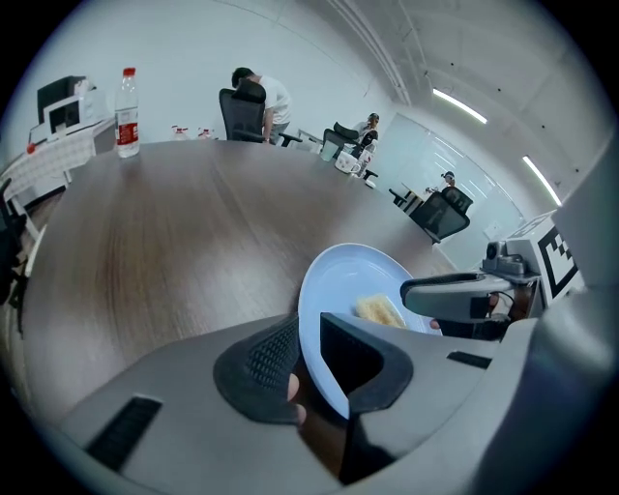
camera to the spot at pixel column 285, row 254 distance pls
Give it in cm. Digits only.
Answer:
21.1
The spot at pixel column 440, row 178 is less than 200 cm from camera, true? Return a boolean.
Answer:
false
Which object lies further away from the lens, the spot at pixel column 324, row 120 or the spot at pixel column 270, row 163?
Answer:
spot at pixel column 324, row 120
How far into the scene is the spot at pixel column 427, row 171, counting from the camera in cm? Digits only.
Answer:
339.3
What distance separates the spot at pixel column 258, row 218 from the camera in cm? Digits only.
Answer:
23.7
